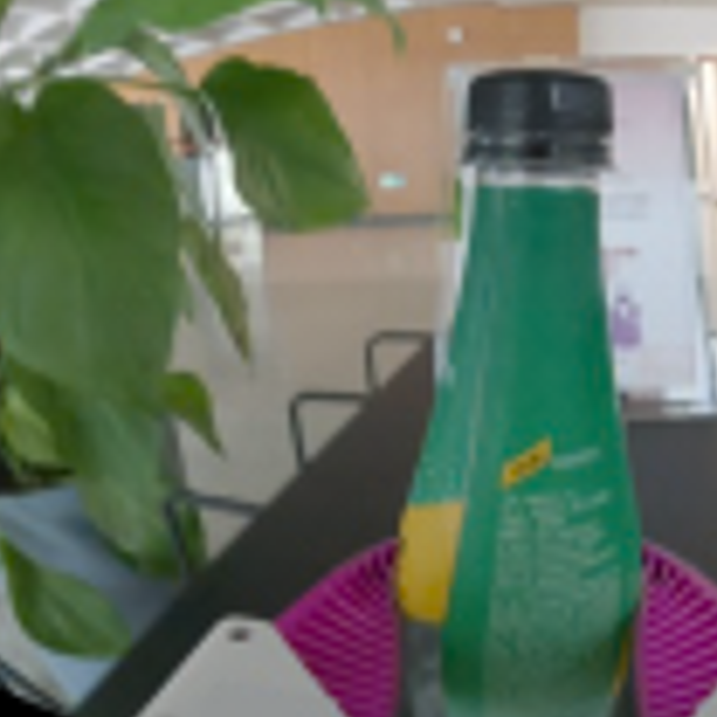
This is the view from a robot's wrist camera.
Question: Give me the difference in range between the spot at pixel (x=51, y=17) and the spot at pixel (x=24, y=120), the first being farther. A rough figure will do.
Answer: 5012 millimetres

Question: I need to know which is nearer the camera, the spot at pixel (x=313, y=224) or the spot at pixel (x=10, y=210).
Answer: the spot at pixel (x=10, y=210)

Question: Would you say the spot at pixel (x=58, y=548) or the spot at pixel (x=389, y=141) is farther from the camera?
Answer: the spot at pixel (x=389, y=141)

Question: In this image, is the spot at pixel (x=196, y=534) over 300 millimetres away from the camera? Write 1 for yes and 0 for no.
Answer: 1

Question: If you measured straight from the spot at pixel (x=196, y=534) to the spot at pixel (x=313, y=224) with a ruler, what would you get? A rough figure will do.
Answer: 355 millimetres

